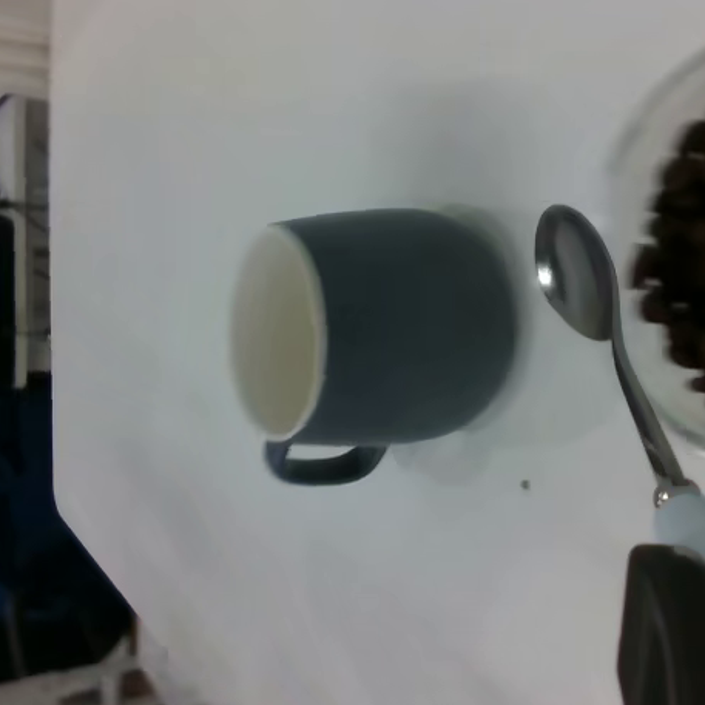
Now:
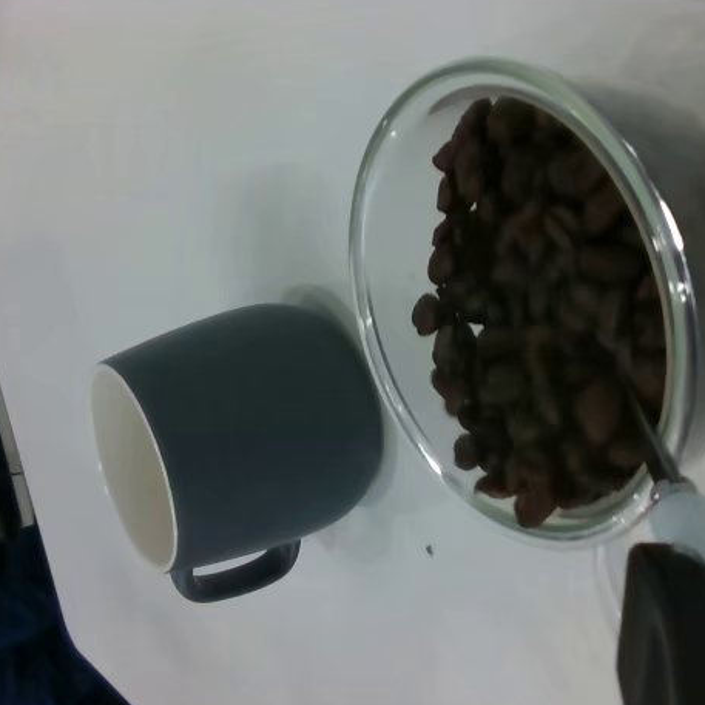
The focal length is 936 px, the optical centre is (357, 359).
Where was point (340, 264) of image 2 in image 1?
[524, 190]
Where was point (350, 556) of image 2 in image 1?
[432, 475]
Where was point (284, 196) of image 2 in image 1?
[478, 112]
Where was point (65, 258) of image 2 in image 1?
[179, 127]
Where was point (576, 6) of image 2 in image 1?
out of view
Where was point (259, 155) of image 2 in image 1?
[463, 65]
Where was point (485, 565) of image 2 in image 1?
[594, 509]
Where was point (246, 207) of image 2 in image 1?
[425, 114]
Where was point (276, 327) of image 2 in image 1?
[443, 236]
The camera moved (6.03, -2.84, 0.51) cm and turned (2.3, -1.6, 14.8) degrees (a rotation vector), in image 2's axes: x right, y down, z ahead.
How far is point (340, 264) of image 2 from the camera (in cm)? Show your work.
Match in image 1: (524, 190)
Lens distortion: small
With the camera's turn undone = (524, 190) rotated by (-2.3, 1.6, -14.8) degrees = (506, 187)
Shift in x = 506 - 340 = 166 px
Pixels from centre = 506 - 357 = 149 px
Depth = (focal length * move right - pixels from centre * move ahead) / shift = (936 * 6.03 - 149 * 0.51) / 166 = (5644.08 - 75.99) / 166 = 5568.09 / 166 = 33.5 cm
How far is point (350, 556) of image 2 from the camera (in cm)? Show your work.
Match in image 1: (432, 475)
Lens distortion: small
With the camera's turn undone = (432, 475) rotated by (-2.3, 1.6, -14.8) degrees = (491, 487)
Shift in x = 491 - 350 = 141 px
Pixels from centre = 491 - 357 = 134 px
Depth = (focal length * move right - pixels from centre * move ahead) / shift = (936 * 6.03 - 134 * 0.51) / 141 = (5644.08 - 68.34) / 141 = 5575.74 / 141 = 39.5 cm
